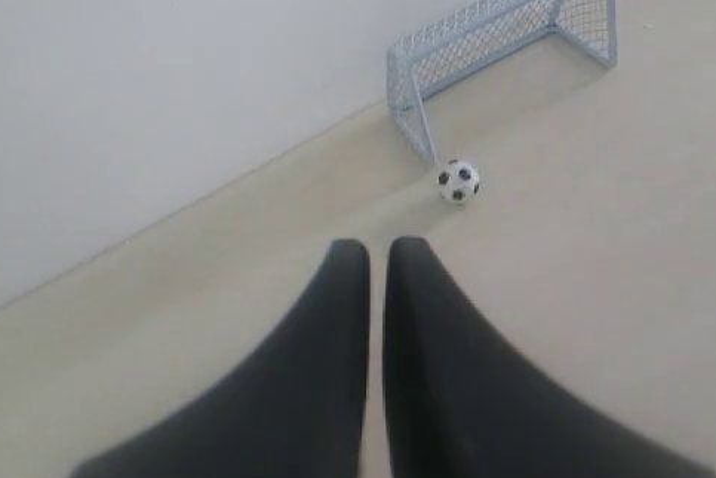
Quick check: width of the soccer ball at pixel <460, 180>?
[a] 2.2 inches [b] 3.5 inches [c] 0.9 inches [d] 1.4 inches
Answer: d
